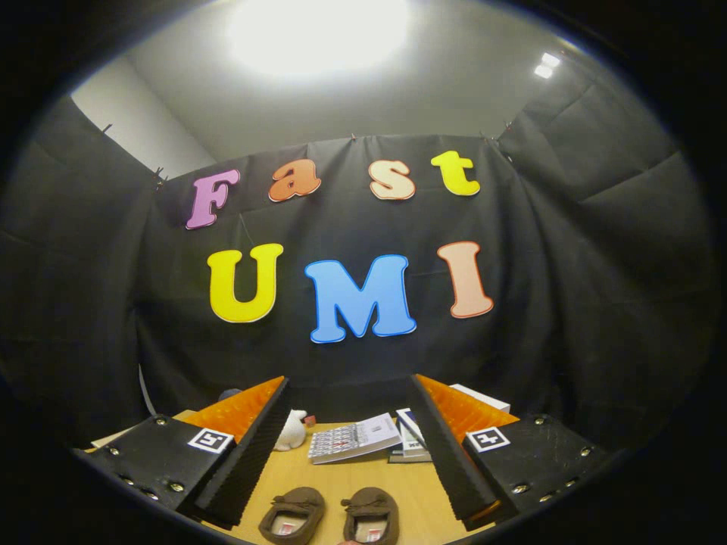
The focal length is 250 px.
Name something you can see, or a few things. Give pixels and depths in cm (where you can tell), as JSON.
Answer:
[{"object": "small white plush toy", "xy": [292, 431], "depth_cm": 51.5}, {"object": "wooden table", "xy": [345, 484]}, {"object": "white booklet", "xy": [353, 437], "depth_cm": 49.2}]

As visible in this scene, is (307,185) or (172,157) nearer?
(307,185)

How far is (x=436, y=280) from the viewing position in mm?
811

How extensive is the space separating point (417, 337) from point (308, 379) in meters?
0.40

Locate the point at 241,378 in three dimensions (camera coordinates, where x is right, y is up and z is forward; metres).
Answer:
(-0.436, -0.432, 0.738)

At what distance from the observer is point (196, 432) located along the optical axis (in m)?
0.06

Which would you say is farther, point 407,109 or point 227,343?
point 407,109

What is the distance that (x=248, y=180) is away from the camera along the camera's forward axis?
3.139ft

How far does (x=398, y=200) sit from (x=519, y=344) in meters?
0.74

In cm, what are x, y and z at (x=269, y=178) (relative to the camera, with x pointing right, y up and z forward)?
(-40.2, 47.4, 95.4)

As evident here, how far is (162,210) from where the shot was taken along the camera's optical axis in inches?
36.08

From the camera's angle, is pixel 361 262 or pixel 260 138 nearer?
pixel 361 262

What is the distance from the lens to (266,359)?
2.482 feet

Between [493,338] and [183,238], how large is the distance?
1.33m

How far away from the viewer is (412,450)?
40.2 cm

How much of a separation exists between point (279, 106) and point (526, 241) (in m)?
2.49

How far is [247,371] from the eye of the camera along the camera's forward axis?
2.444 ft

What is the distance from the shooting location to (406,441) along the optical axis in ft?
1.46
